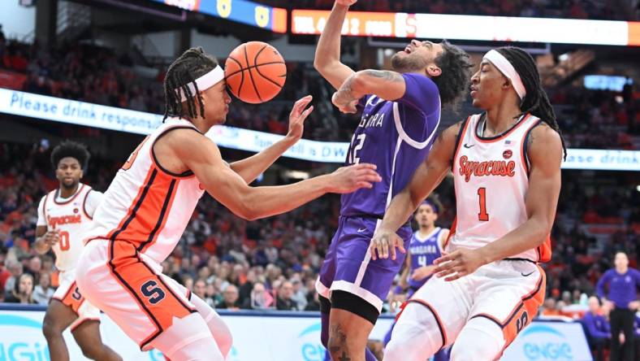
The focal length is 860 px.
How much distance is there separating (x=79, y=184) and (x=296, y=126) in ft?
13.0

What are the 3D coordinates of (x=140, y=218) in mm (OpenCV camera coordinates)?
(-939, 198, 4496)

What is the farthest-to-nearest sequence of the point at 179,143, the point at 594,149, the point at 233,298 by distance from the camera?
the point at 594,149 > the point at 233,298 > the point at 179,143

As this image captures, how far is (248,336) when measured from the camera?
10.3 meters

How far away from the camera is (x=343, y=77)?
5.52 m

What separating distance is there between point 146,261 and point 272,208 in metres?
0.74

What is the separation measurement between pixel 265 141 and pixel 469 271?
21.0m

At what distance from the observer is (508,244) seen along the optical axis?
4367mm

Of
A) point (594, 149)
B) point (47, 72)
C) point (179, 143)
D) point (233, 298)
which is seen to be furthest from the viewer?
point (594, 149)

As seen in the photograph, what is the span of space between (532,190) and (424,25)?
21.7 metres

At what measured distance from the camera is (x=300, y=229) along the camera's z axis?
2523 centimetres

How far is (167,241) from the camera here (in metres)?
4.59

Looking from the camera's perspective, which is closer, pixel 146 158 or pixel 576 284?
pixel 146 158

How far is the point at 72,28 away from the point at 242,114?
19.7 ft

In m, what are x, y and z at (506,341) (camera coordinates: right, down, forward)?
(0.95, 0.82, 4.39)

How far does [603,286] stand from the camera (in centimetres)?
1403

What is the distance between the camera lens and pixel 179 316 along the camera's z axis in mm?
4344

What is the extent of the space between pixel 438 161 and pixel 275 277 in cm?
1263

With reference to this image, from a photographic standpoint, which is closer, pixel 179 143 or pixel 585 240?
pixel 179 143

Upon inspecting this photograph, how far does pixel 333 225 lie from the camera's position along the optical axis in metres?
27.3

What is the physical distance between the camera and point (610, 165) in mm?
26953

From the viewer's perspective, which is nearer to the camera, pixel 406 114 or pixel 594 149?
pixel 406 114

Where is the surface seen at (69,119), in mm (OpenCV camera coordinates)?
(-6001, -1449, 20531)
